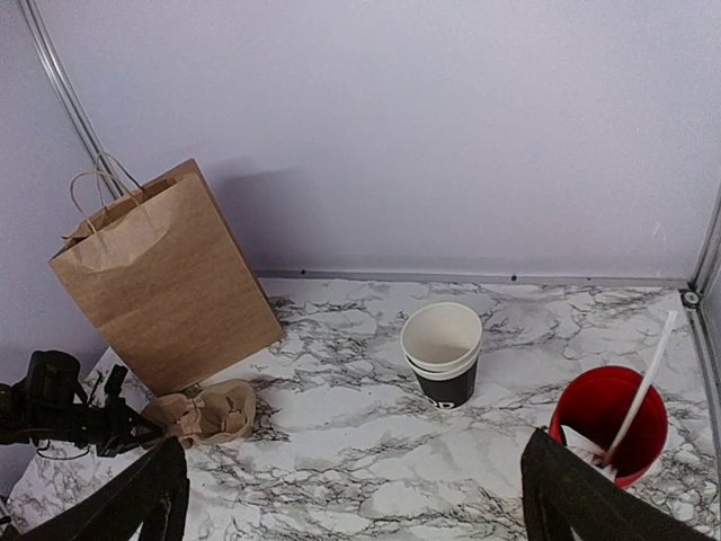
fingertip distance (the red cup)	33.4 cm
